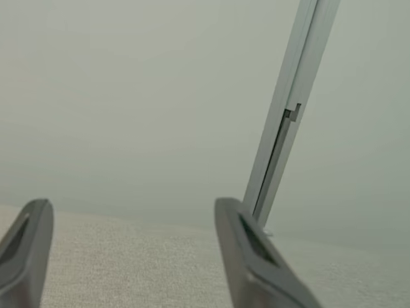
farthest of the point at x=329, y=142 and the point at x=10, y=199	point at x=329, y=142
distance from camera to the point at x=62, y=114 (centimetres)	69.1
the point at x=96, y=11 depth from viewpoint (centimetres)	65.4
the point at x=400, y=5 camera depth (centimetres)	76.4
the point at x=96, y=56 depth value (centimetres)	67.4
